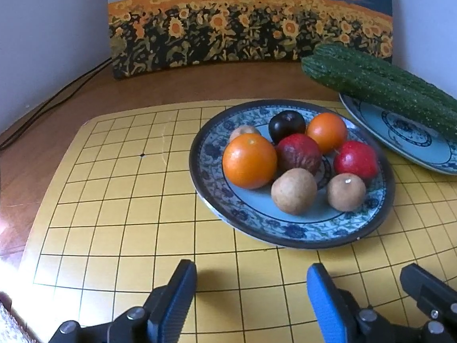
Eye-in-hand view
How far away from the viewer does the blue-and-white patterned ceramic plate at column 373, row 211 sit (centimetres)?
Approximately 13.9 cm.
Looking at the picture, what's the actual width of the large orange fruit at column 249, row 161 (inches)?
It measures about 1.3 in.
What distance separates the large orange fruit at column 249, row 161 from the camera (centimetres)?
13.3 cm or so.
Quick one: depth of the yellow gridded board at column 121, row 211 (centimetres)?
14.5 cm or so.
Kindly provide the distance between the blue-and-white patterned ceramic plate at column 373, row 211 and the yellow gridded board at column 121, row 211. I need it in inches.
That's roughly 6.4 in.
